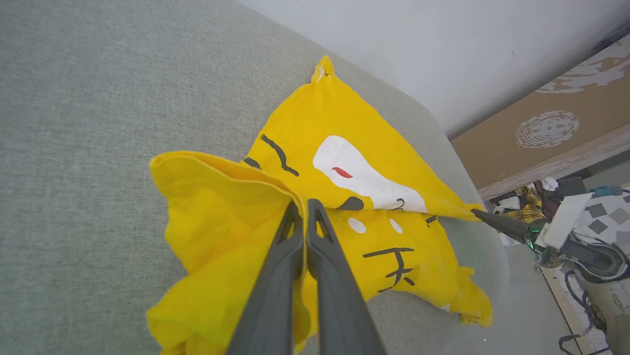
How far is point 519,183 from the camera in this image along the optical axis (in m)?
0.967

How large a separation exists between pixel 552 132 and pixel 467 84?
0.980ft

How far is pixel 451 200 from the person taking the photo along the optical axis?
0.353 meters

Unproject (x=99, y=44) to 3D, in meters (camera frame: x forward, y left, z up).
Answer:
(0.170, 0.157, 0.093)

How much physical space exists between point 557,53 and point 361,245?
1.093m

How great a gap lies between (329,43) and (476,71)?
1.816 feet

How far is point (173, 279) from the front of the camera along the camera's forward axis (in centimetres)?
13.7

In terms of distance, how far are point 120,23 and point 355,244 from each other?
0.265m

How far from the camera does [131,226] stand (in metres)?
0.133

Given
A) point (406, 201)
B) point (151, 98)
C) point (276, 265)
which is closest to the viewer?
point (276, 265)

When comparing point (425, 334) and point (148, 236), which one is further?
point (425, 334)

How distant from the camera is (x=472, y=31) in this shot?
2.104 ft

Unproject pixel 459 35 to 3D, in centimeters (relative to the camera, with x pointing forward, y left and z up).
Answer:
(64.6, -39.5, 36.7)

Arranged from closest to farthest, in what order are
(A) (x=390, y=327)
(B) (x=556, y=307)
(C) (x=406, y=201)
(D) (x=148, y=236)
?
(D) (x=148, y=236), (A) (x=390, y=327), (C) (x=406, y=201), (B) (x=556, y=307)

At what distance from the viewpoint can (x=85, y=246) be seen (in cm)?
11.8

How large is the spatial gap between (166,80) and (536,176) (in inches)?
49.14

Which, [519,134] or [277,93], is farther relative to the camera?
[519,134]

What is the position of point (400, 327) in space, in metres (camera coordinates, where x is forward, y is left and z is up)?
(0.231, -0.083, -0.150)

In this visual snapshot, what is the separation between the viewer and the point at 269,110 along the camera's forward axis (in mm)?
236

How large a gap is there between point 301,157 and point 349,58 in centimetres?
51.5

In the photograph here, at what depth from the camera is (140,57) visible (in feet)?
0.603

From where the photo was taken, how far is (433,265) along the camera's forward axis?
242 millimetres

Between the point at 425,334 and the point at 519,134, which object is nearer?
the point at 425,334
